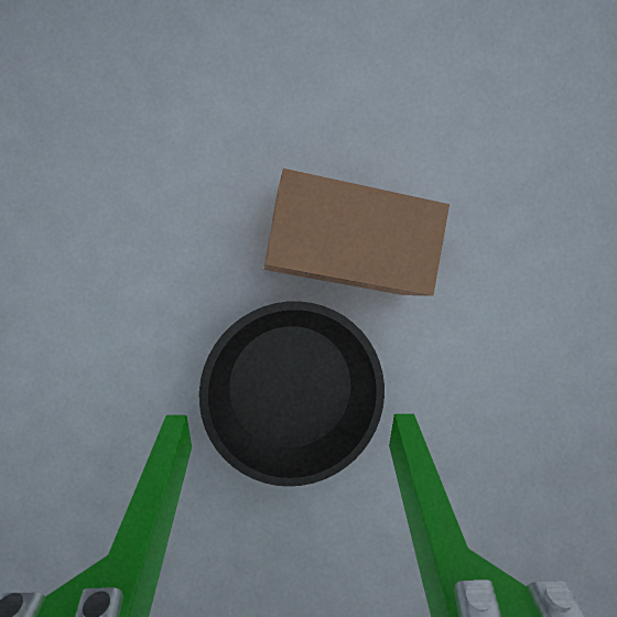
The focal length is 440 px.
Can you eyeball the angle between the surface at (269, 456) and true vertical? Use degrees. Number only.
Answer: 34
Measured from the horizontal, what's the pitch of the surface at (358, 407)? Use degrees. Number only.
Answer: 56
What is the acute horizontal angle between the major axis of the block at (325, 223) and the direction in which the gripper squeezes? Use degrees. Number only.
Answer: 10
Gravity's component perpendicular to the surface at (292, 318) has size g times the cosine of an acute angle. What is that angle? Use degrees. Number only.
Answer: 57
